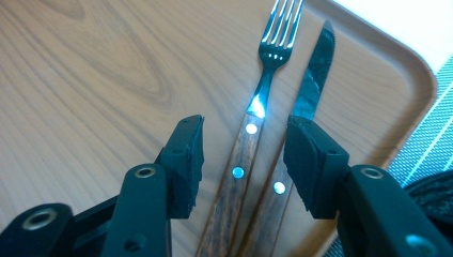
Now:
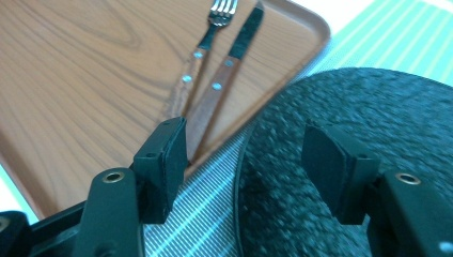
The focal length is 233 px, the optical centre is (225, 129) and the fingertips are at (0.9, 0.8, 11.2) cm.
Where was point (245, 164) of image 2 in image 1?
out of view
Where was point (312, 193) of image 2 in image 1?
out of view
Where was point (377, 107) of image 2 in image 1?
out of view
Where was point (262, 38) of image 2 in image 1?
[334, 87]
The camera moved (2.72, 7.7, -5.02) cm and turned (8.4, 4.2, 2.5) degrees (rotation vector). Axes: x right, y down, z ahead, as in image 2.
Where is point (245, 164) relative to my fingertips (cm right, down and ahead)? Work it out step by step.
Same point in image 1: out of view, so can't triangulate
Estimated depth ≈ 12.5 cm
Right of the camera = (x − centre x) × depth ÷ focal length = (245 − 225) × 12.5 ÷ 233 = 1.1 cm
Down from the camera = (y − centre y) × depth ÷ focal length = (164 − 129) × 12.5 ÷ 233 = 1.9 cm
Offset = (right, down, depth) − fingertips = (1.1, 1.9, 12.5) − (0.9, 0.8, 11.2) = (0.2, 1.1, 1.3) cm
Between the fingers? maybe
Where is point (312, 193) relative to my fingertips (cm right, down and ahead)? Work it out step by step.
Same point in image 1: out of view, so can't triangulate
Estimated depth ≈ 12.9 cm
Right of the camera = (x − centre x) × depth ÷ focal length = (312 − 225) × 12.9 ÷ 233 = 4.8 cm
Down from the camera = (y − centre y) × depth ÷ focal length = (193 − 129) × 12.9 ÷ 233 = 3.5 cm
Offset = (right, down, depth) − fingertips = (4.8, 3.5, 12.9) − (0.9, 0.8, 11.2) = (3.9, 2.7, 1.7) cm
Between the fingers? no
